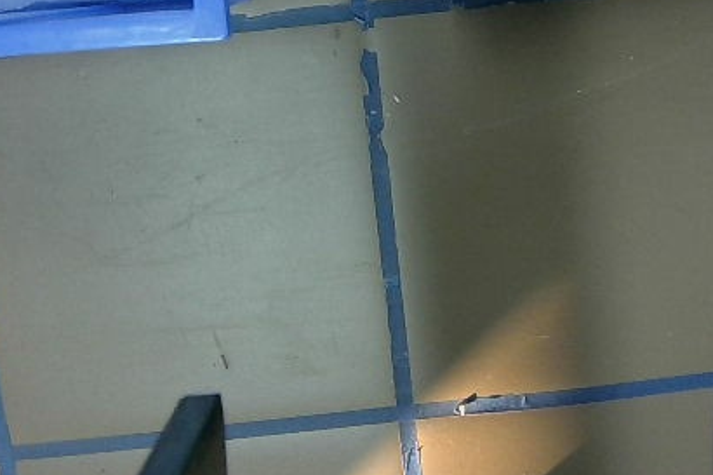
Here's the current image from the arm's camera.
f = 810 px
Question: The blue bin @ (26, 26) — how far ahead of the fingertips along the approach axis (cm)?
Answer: 14.5 cm

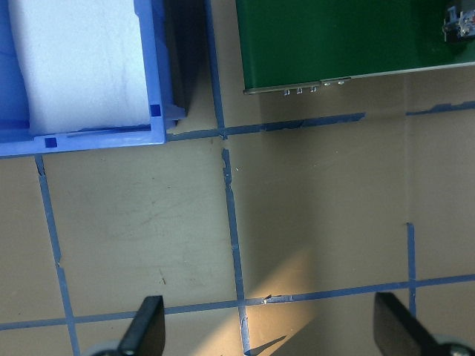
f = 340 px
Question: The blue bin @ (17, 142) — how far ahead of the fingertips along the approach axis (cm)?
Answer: 14.9 cm

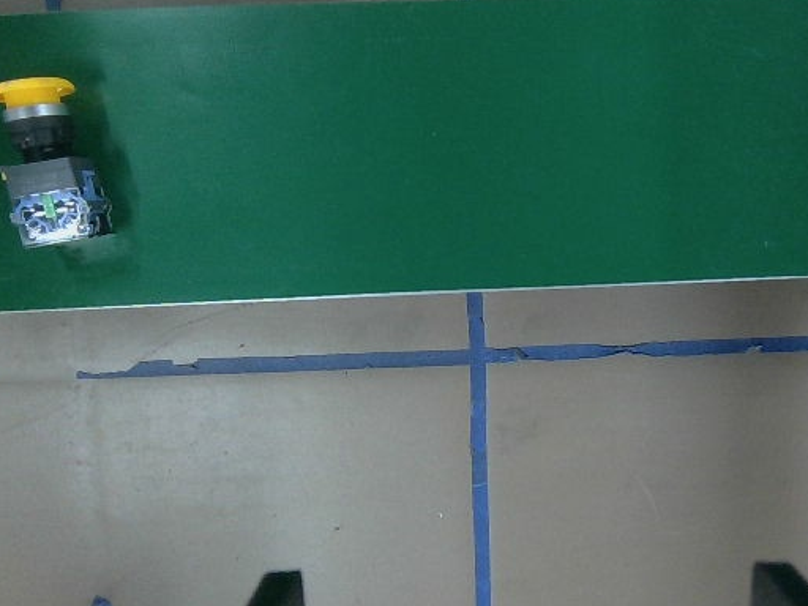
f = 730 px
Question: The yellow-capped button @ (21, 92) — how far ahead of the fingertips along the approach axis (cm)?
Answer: 21.4 cm

